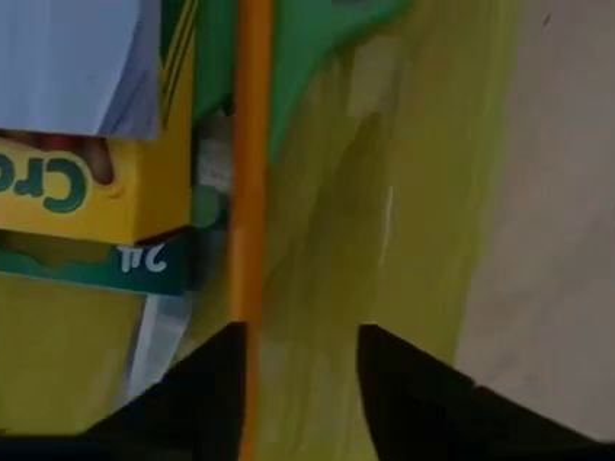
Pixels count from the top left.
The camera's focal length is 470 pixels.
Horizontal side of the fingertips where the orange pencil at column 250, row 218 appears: left
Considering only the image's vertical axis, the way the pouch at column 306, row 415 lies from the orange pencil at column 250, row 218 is down.
